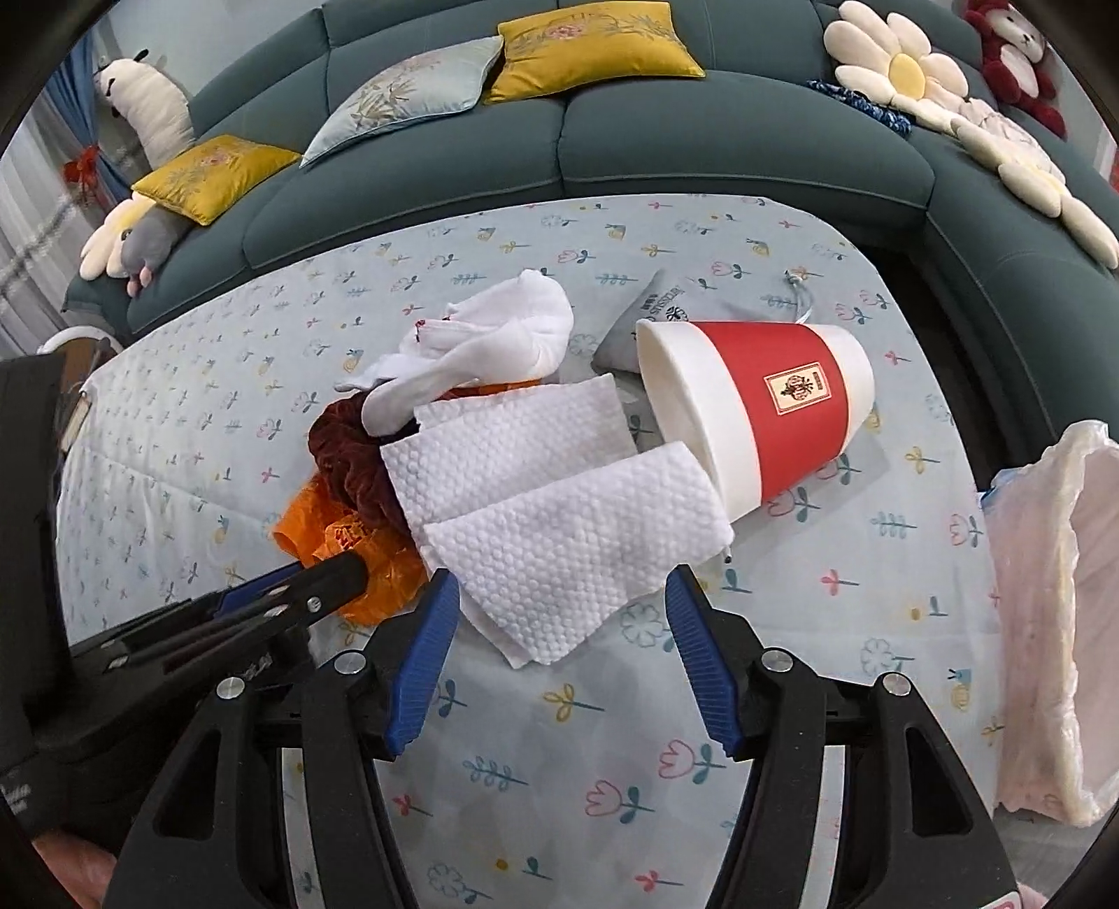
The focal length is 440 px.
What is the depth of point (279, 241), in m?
0.66
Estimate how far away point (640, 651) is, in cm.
14.5
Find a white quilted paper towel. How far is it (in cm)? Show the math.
Location: (550, 560)
Endpoints: (473, 599), (725, 513)
Apparent span = √((725 − 473)² + (599 − 513)²) = 266 px
True span ≈ 8.8 cm
Distance from the camera = focal length × true span / apparent span = 440 × 8.8 / 266 = 14.6 cm
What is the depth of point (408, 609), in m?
0.16
